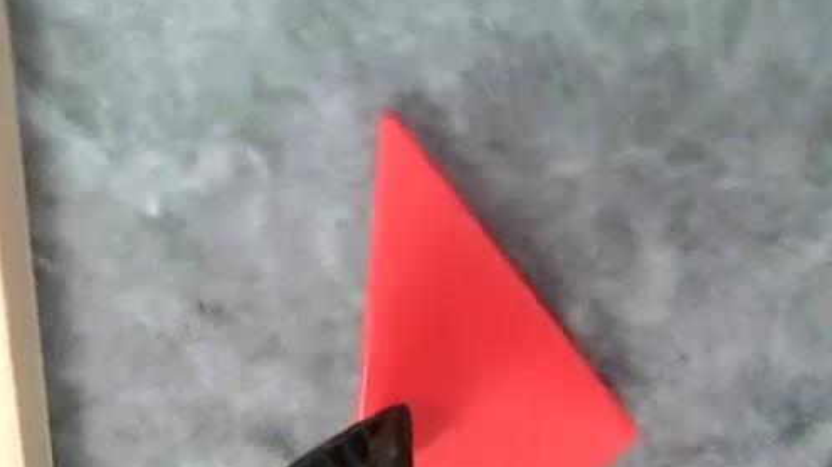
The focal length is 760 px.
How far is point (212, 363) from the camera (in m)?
0.131
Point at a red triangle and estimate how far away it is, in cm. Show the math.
Position in the image: (516, 422)
Edges: (364, 381), (599, 382)
Apparent size = sqrt((599 - 364)^2 + (382 - 381)^2) = 235 px
Real size: about 3.9 cm
Distance from the camera = focal length * real size / apparent size = 760 * 3.9 / 235 = 12.6 cm
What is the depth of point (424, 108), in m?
0.111
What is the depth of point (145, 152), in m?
0.115
